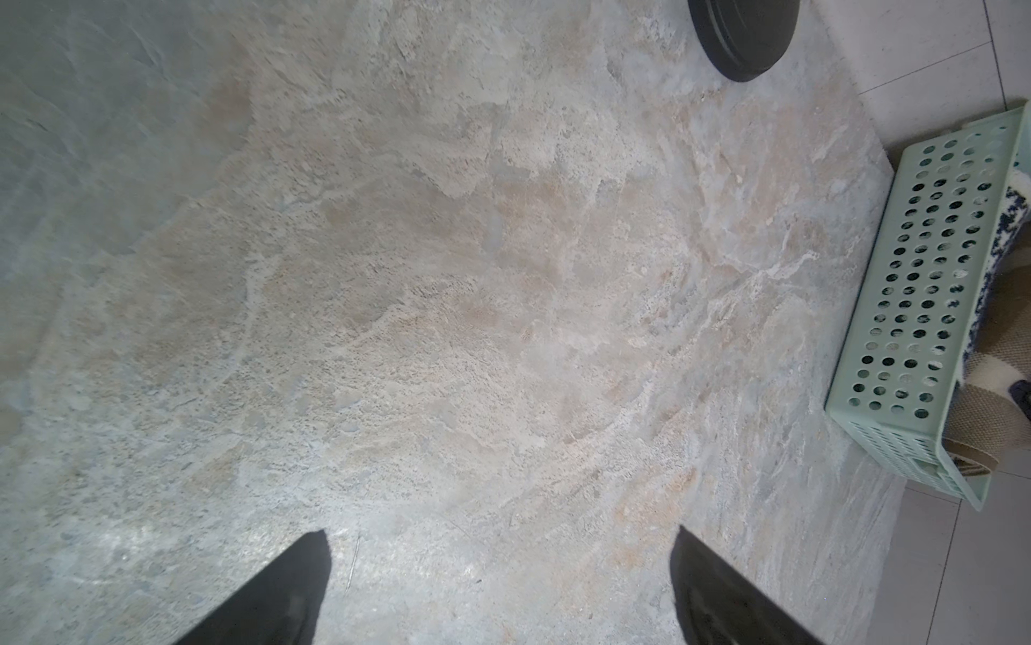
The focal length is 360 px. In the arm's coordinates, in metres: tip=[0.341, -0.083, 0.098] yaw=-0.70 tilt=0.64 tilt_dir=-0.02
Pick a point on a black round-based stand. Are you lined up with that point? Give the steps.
Black round-based stand: pixel (746, 30)
Spot straight below the gripper: (414, 436)
Error right in the image: about 0.219 m
Error up in the image: about 0.224 m
Image right, in the arm's axes = (cos(yaw), sin(yaw)) = (cos(-0.70), sin(-0.70)) = (0.765, -0.644)
Image up, in the arm's axes = (-sin(yaw), cos(yaw)) = (0.644, 0.765)
Move = error right * image right + error up * image up = 0.219 * (0.765, -0.644) + 0.224 * (0.644, 0.765) = (0.312, 0.030) m
New position = tip + move = (0.341, -0.083) + (0.312, 0.030) = (0.653, -0.053) m
Length of the move = sqrt(0.312^2 + 0.030^2) = 0.313 m
Lined up (within 0.02 m)? 0.313 >= 0.02, so no
